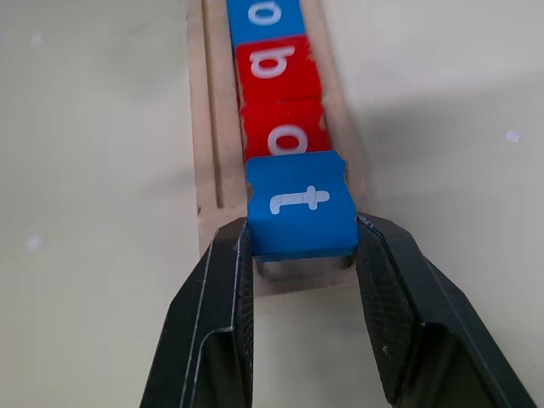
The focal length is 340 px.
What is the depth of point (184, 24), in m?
0.153
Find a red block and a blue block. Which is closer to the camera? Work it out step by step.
Red block: pixel (276, 68), depth: about 13.5 cm
Blue block: pixel (301, 207), depth: about 9.6 cm
Depths: 9.6 < 13.5
Closer to the camera: blue block
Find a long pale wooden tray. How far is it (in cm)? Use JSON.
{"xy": [218, 144], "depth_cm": 13.0}
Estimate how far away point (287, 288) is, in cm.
10.6
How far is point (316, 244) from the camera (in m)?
0.092
